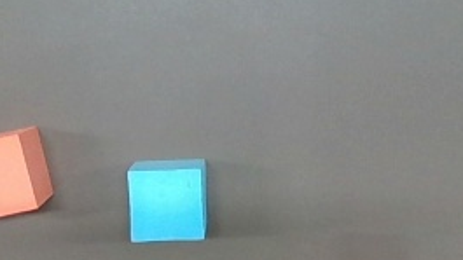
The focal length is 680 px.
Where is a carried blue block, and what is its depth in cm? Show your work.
Position in the image: (165, 187)
Endpoints: (166, 162), (169, 240)
Apparent size = √((169 - 166)² + (240 - 162)²) = 78 px
Actual size ≈ 6.4 cm
Distance from the camera = focal length × actual size / apparent size = 680 × 6.4 / 78 = 55.8 cm
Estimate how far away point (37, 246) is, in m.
0.62
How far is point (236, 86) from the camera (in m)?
0.58
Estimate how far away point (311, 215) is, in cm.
61.1
